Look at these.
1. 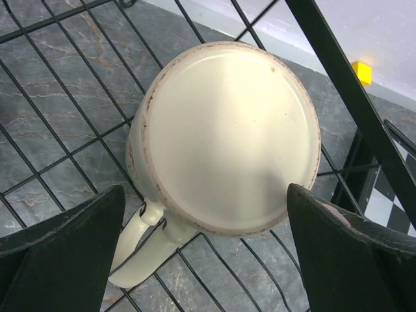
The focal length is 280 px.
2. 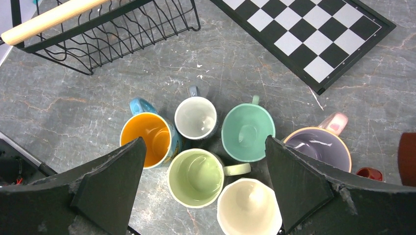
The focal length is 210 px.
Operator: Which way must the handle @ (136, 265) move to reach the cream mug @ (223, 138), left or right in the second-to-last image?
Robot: Right
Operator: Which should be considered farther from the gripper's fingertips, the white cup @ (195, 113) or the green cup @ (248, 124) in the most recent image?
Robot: The green cup
